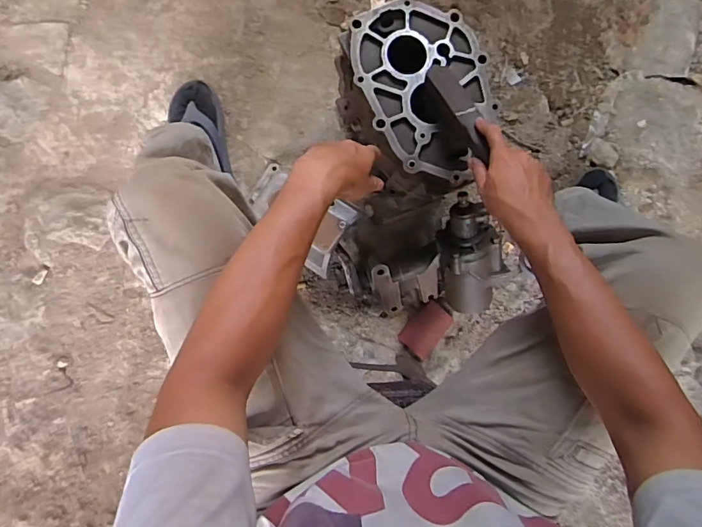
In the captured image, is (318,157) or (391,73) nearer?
(318,157)

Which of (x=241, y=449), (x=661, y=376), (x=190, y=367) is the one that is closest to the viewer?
(x=241, y=449)

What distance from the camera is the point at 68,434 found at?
0.830 meters

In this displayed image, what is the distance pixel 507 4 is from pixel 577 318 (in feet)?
2.411

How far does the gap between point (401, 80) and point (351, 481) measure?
0.518m

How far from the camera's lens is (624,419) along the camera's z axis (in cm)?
38.8

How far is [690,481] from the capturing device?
31.7 centimetres

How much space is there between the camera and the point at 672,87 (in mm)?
903

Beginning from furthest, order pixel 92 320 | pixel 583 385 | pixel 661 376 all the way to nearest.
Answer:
pixel 92 320 → pixel 583 385 → pixel 661 376

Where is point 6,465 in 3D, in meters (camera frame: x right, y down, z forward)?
(-0.597, 0.350, 0.809)

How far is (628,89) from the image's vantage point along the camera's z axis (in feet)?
2.957

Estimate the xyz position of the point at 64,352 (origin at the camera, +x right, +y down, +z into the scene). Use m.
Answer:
(-0.515, 0.160, 0.838)

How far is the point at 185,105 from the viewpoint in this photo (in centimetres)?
81.7

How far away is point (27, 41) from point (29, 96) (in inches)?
3.89

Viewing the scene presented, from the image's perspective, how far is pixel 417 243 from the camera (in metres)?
0.917

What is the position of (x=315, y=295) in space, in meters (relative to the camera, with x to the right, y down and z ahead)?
(-0.066, 0.059, 0.873)

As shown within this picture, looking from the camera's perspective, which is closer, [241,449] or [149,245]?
[241,449]

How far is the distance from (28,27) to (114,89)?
0.575 feet

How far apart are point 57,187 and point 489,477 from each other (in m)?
0.836

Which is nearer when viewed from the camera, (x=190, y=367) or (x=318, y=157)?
(x=190, y=367)

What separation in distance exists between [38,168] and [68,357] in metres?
0.345

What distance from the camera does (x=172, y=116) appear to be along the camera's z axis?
32.66 inches

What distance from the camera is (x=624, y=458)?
38.4 centimetres
